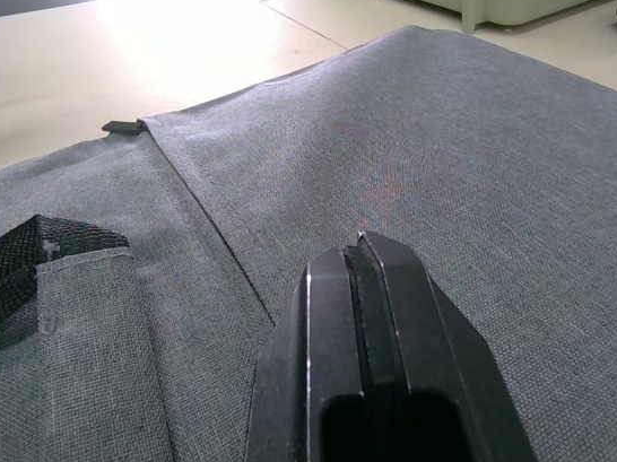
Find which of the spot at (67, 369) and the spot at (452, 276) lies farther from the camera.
spot at (452, 276)
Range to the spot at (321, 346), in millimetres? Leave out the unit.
60
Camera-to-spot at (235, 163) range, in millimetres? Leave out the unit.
177
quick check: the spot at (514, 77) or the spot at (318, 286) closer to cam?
spot at (318, 286)
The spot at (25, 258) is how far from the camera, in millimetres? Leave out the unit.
125
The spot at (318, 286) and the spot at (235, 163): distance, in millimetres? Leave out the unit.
116
